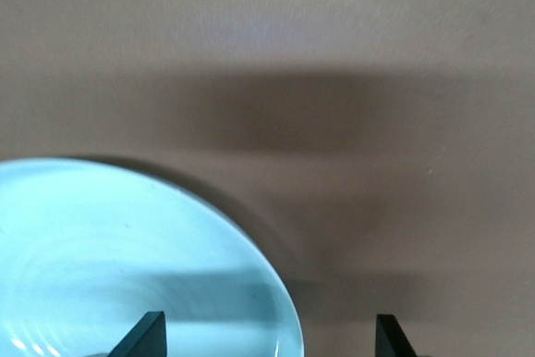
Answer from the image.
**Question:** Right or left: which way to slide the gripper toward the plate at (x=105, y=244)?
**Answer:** Left, as far as I can tell.

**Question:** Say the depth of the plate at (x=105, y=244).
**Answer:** 16 centimetres from the camera.

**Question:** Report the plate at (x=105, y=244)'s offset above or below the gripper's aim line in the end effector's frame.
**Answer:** Move 4 centimetres up.

